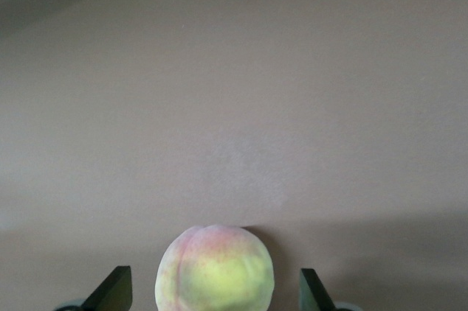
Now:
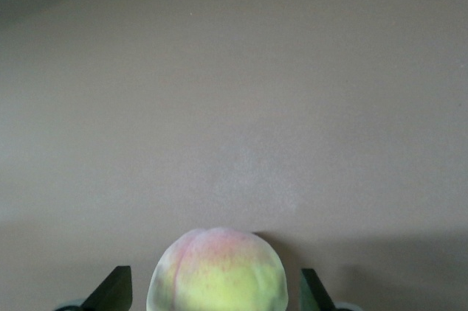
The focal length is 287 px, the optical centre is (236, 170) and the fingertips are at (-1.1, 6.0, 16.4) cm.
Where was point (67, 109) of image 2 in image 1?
[69, 115]
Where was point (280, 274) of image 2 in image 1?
[267, 263]
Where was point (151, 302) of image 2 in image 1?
[159, 289]
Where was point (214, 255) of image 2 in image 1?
[211, 249]
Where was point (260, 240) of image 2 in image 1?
[249, 235]
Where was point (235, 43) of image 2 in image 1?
[225, 55]
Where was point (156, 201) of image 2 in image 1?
[157, 200]
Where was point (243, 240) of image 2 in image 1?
[235, 236]
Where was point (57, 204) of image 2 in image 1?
[64, 205]
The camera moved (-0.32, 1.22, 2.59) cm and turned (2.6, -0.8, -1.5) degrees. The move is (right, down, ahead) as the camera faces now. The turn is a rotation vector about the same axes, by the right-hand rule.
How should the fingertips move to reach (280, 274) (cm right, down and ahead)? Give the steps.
In image 1: (267, 263)
Lens distortion: small
With the camera's turn undone = (267, 263) rotated by (-2.6, 0.8, 1.5) degrees = (269, 279)
Disparity in x = 269 - 280 = -11 px
Pixels from centre = 269 - 236 = 33 px
Depth = (focal length * move right - pixels from centre * move ahead) / disparity = (287 * (-0.32) - 33 * 2.59) / (-11) = (-91.84 - 85.47) / (-11) = -177.31 / (-11) = 16.1 cm
Right of the camera = (x - centre x) * depth / focal length = (280 - 236) * 16.1 / 287 = 2.5 cm
Down from the camera = (y - centre y) * depth / focal length = (274 - 170) * 16.1 / 287 = 5.8 cm
From the fingertips = (right, down, depth) - fingertips = (2.5, 5.8, 16.1) - (-1.1, 6.0, 16.4) = (3.6, -0.2, -0.3) cm
If I closed now, would that point be between the fingertips? maybe
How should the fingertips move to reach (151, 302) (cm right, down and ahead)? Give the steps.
In image 1: (159, 289)
Lens distortion: small
With the camera's turn undone = (159, 289) rotated by (-2.6, 0.8, 1.5) degrees = (158, 302)
Disparity in x = 158 - 151 = 7 px, too small to triangulate
Depth ~ 15.0 cm
Right of the camera = (x - centre x) * depth / focal length = (151 - 236) * 15.0 / 287 = -4.4 cm
Down from the camera = (y - centre y) * depth / focal length = (302 - 170) * 15.0 / 287 = 6.9 cm
From the fingertips = (right, down, depth) - fingertips = (-4.4, 6.9, 15.0) - (-1.1, 6.0, 16.4) = (-3.3, 0.9, -1.4) cm
If I closed now, would that point be between the fingertips? maybe
